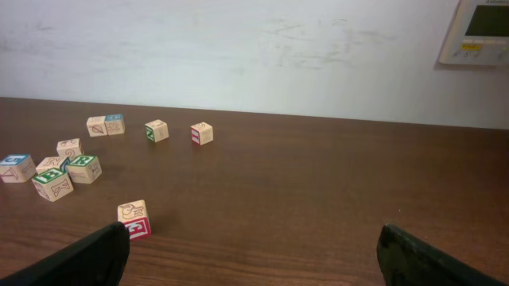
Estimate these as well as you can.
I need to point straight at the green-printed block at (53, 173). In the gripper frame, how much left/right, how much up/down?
Left by 27.4 cm and down by 11.3 cm.
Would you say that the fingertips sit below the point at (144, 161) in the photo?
Yes.
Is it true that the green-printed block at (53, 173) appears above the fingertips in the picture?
Yes.
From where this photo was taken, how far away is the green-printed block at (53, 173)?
35.0 cm.
